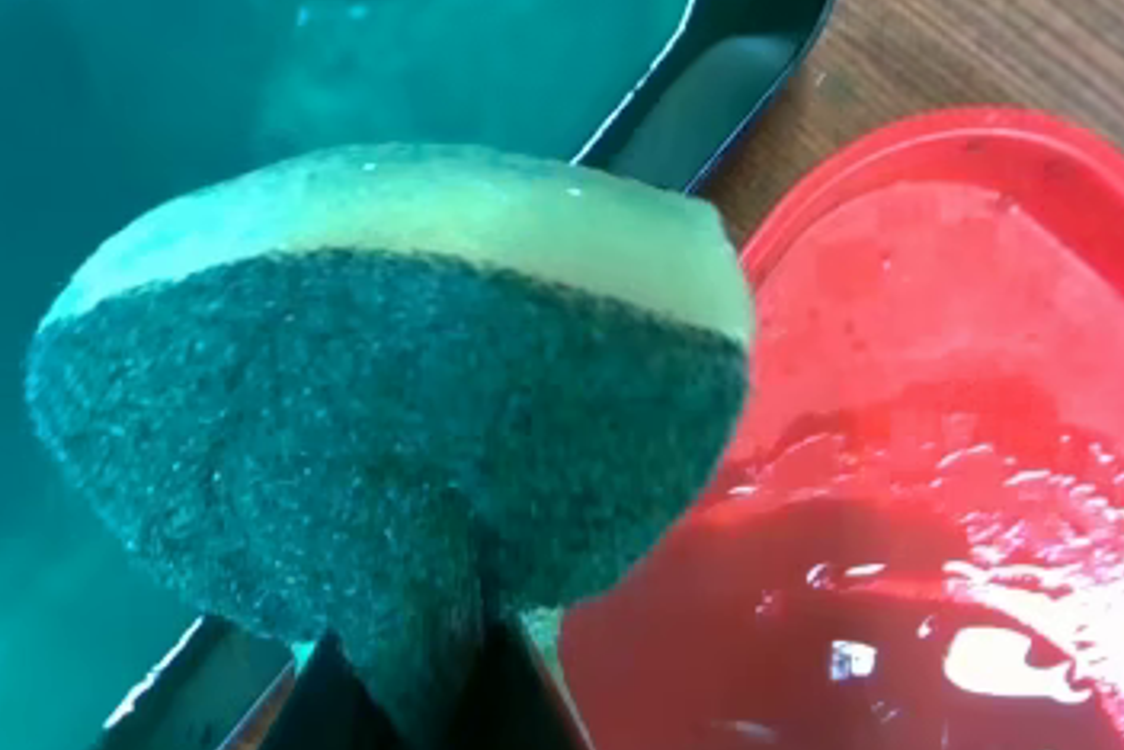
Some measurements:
Q: the sponge at (389, 360) how wide
[m] Return JSON.
A: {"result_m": 0.046}
Q: closer one? the red tray at (1029, 629) / the sponge at (389, 360)
Return JSON.
A: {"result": "sponge"}
